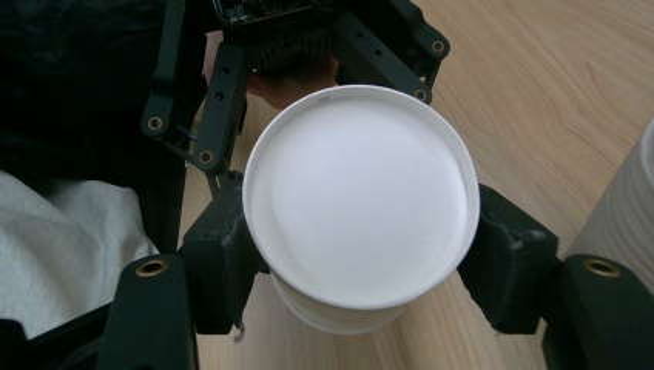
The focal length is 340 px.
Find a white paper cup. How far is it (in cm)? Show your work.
Location: (361, 188)
Edges: (261, 252), (466, 150)
Span in pixels = √((466 - 261)² + (252 - 150)²) = 229 px
Real span ≈ 5.4 cm
Distance = focal length × real span / span in pixels = 340 × 5.4 / 229 = 8.0 cm
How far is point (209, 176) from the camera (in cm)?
12.7
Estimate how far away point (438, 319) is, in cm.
18.4
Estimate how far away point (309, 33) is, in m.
0.140
